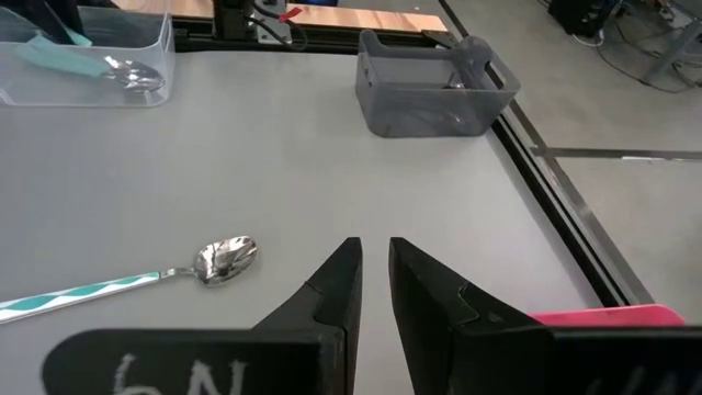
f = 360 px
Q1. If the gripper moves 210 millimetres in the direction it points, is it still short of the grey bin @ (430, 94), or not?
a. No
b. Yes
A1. b. Yes

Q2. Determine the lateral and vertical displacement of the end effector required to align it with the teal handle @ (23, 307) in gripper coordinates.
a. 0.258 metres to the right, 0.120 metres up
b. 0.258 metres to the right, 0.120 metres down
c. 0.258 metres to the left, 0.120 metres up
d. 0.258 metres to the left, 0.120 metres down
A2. d. 0.258 metres to the left, 0.120 metres down

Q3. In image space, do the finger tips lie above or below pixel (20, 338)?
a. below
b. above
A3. b. above

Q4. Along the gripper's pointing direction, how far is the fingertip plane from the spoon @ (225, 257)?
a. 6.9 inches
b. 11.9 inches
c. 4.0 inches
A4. a. 6.9 inches

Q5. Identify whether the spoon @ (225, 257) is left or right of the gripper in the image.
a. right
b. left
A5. b. left

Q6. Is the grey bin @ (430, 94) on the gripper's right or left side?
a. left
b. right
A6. b. right

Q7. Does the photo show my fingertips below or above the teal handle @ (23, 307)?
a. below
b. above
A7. b. above

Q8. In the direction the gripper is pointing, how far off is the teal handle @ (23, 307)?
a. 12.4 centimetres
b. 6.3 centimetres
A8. a. 12.4 centimetres

